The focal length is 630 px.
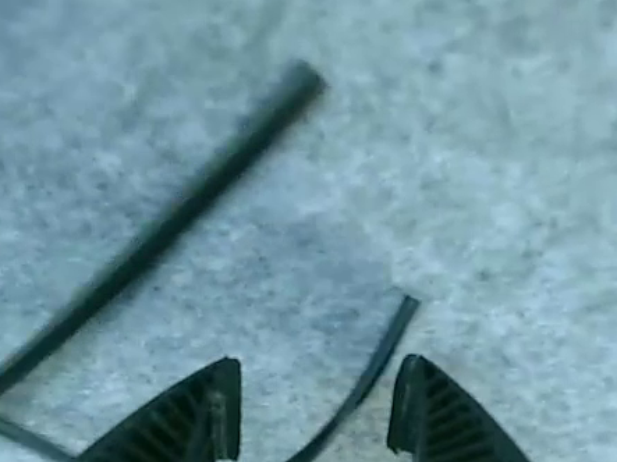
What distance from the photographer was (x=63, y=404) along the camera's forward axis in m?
0.14

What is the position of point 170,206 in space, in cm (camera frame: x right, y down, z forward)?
(-2.5, -0.4, 11.5)

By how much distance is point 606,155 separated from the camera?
108 millimetres

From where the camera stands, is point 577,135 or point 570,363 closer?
point 577,135

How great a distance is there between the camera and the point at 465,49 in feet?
0.33

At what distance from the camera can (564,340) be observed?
0.13 m

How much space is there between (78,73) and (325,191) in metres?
0.05

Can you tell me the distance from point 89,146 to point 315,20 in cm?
4.5

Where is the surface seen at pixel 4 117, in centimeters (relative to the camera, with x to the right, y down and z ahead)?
(-5.2, -2.0, 10.9)

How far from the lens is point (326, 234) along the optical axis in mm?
117

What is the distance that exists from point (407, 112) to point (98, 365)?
84 mm

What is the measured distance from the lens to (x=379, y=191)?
0.11 m

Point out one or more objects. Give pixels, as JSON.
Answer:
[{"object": "thicker cord", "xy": [173, 224]}]

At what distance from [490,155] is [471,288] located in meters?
0.03

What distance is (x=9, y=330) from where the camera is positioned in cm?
13.0

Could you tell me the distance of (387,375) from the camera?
0.436 ft

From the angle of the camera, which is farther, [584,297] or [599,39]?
[584,297]
